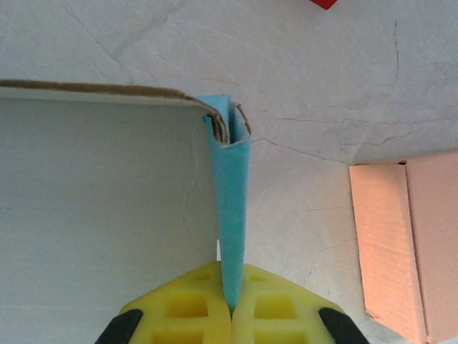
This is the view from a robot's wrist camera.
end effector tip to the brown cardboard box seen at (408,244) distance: 0.112m
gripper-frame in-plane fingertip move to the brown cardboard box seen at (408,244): right by 0.096m, then down by 0.027m
